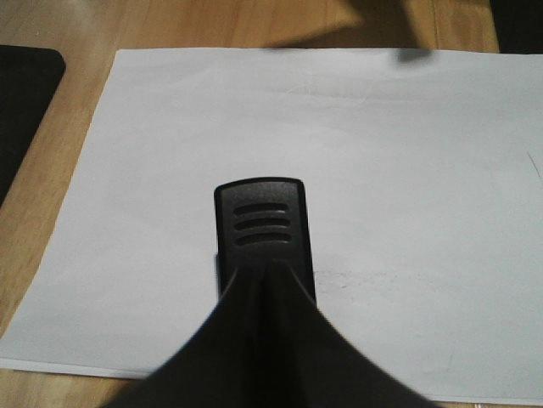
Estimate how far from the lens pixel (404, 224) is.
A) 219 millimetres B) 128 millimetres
A
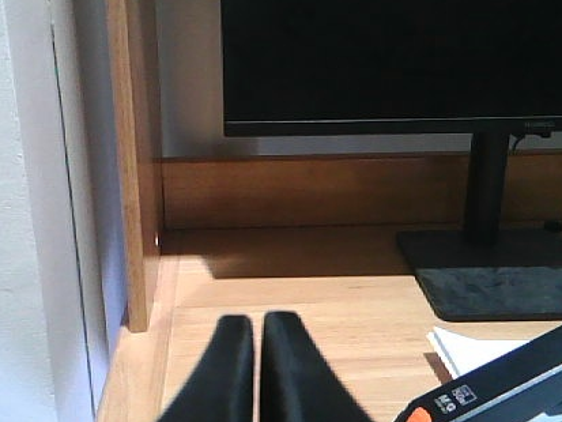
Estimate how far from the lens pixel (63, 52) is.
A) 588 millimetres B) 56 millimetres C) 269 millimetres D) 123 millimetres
A
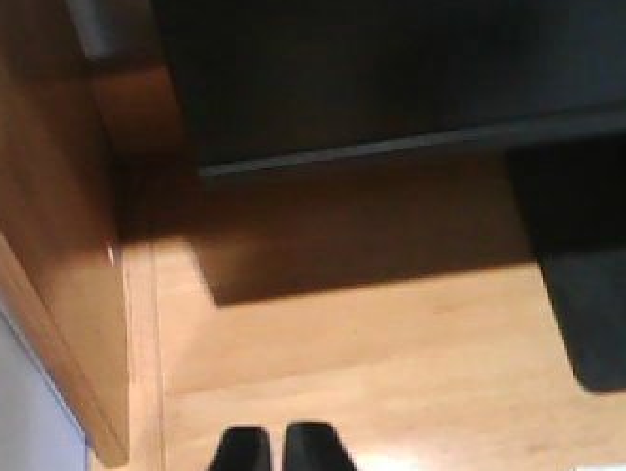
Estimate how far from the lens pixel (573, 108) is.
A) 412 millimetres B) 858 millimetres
A
